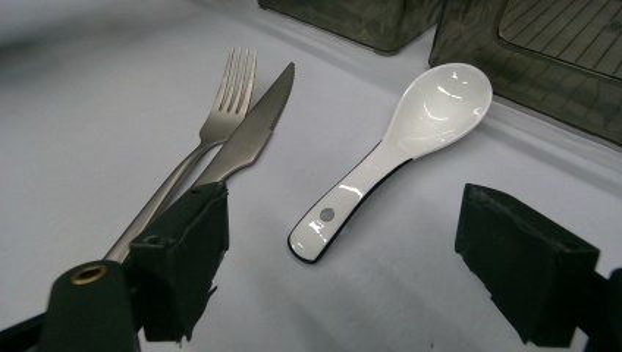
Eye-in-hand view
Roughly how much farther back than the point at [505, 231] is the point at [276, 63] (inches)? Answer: 6.0 inches
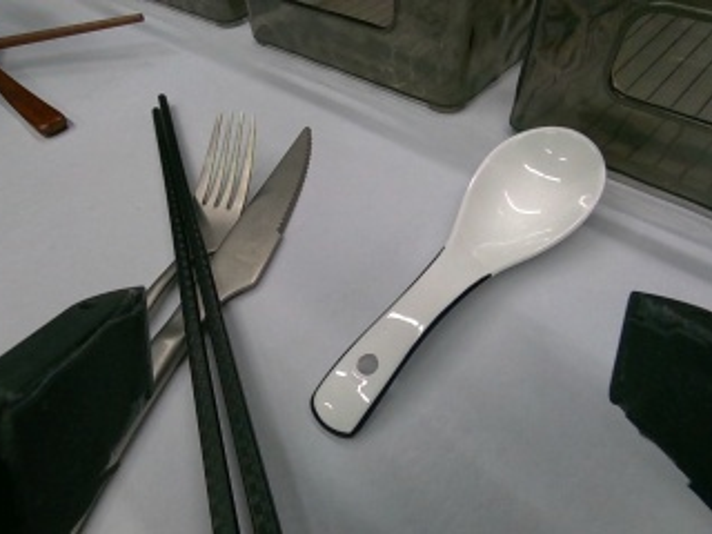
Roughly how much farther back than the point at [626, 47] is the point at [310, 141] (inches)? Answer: 2.2 inches
